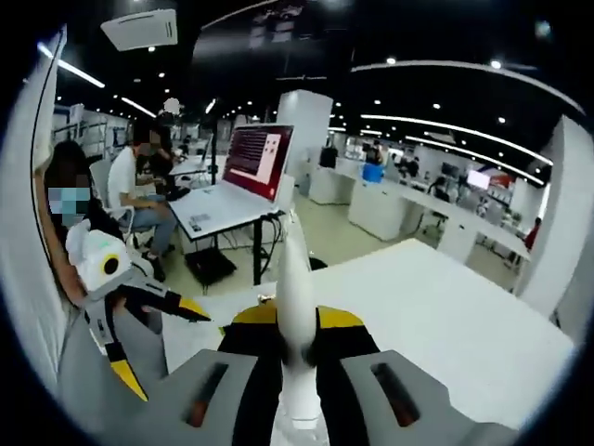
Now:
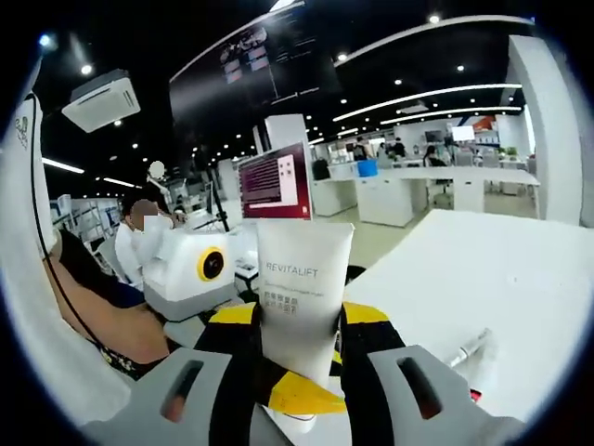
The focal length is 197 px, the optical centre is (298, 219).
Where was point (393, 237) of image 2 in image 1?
[368, 247]
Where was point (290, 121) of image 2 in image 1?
[318, 101]
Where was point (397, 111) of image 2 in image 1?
[425, 133]
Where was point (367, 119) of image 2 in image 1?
[393, 128]
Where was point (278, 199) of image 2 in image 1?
[255, 172]
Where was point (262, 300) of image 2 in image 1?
moved
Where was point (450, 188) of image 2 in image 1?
[444, 224]
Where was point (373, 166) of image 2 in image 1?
[378, 174]
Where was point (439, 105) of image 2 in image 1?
[467, 144]
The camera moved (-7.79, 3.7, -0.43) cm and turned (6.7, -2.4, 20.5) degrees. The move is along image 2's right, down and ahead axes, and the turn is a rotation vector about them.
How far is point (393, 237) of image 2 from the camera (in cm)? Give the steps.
Same point in image 1: (368, 247)
Lens distortion: too large to triangulate
Estimated depth ≈ 232.4 cm
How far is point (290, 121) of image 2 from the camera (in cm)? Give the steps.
Same point in image 1: (318, 101)
Lens distortion: too large to triangulate
Estimated depth ≈ 444.9 cm
